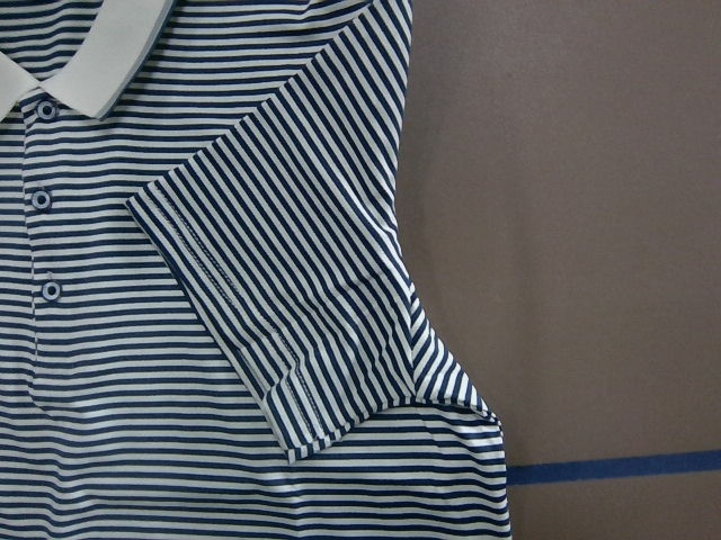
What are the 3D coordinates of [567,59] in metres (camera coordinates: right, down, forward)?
(0.105, -0.107, 0.265)

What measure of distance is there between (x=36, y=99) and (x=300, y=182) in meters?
0.157

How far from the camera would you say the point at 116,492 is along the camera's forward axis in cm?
27.5

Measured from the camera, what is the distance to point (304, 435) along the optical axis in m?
0.260

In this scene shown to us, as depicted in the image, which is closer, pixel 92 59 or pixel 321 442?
pixel 321 442

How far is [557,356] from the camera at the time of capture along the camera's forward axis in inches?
10.32

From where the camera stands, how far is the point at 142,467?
0.899 ft

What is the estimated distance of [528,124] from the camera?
0.267 meters

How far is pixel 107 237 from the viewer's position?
283 millimetres

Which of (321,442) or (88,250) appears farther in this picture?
(88,250)

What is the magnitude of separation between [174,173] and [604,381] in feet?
0.810

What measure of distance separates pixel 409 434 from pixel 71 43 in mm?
282

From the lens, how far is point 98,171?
0.287 metres

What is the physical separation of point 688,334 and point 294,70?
0.241 meters

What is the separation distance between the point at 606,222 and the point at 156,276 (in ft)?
0.776

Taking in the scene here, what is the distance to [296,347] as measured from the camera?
0.886 ft

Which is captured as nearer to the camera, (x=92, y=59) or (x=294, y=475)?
(x=294, y=475)

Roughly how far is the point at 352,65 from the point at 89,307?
0.189m

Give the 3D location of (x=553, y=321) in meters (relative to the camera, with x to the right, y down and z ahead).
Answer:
(0.097, 0.027, 0.263)

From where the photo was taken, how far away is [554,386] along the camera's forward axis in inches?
10.30

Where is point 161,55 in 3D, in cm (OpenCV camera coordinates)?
(-11.0, -11.7, 28.6)
